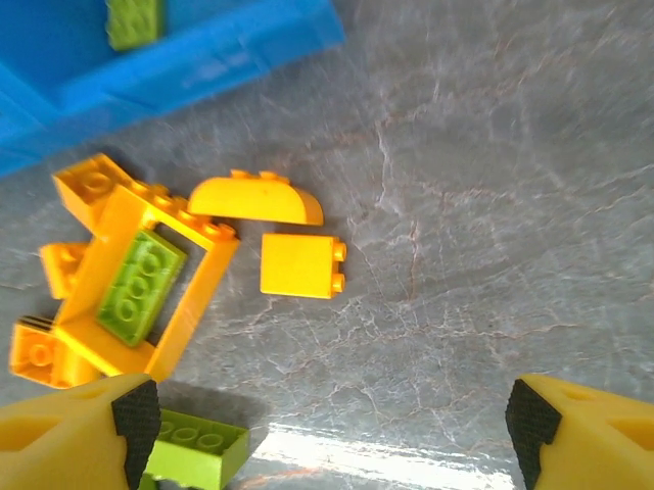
If the photo were rotated 180 degrees, would the orange square brick near x=298, y=265 be to the right or left of the orange frame brick near x=94, y=276?
=> left
Should I advise someone starting from the orange square brick near x=298, y=265 to search to the right in the image for the orange frame brick near x=94, y=276?
=> no
